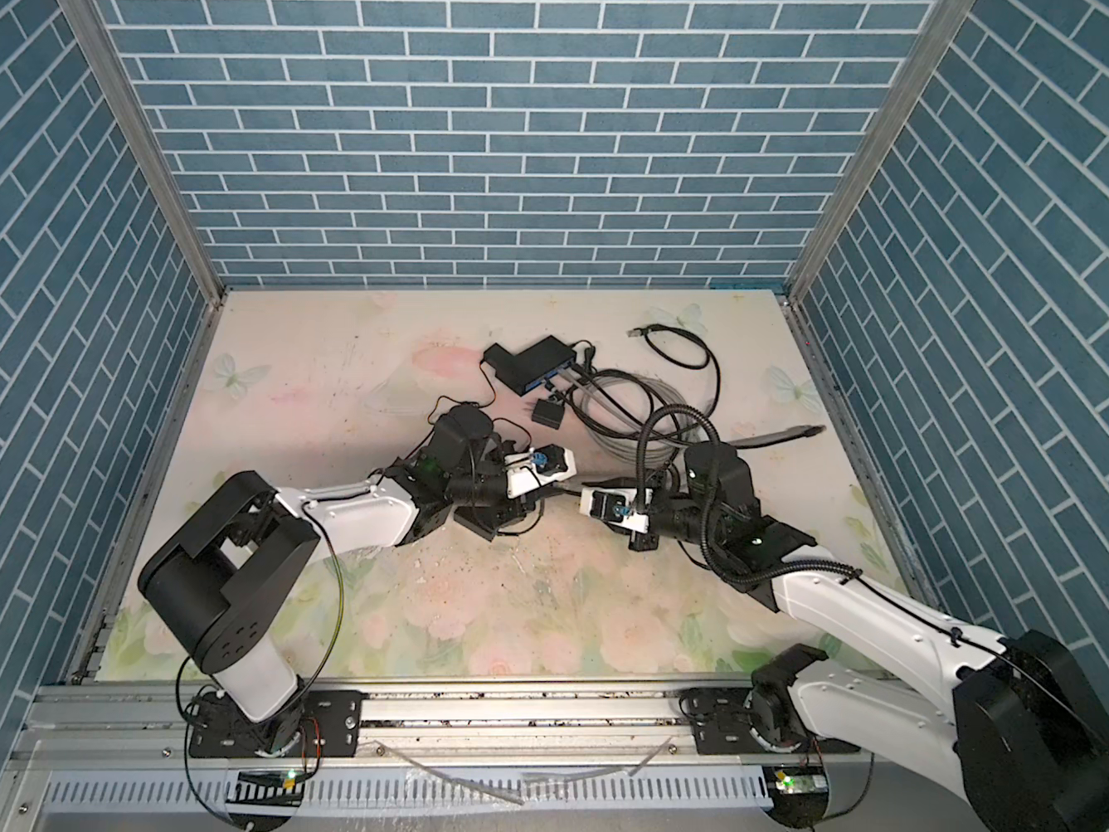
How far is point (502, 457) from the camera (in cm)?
80.3
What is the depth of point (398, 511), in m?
0.628
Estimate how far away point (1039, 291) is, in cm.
73.2
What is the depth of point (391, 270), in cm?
125.1
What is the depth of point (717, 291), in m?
1.272
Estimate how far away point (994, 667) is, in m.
0.449
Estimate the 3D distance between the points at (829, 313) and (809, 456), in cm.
31.7
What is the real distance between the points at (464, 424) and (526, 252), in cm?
60.2
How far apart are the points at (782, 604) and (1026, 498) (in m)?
0.403
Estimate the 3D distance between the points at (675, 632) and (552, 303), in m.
0.629
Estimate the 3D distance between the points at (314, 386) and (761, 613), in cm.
78.6
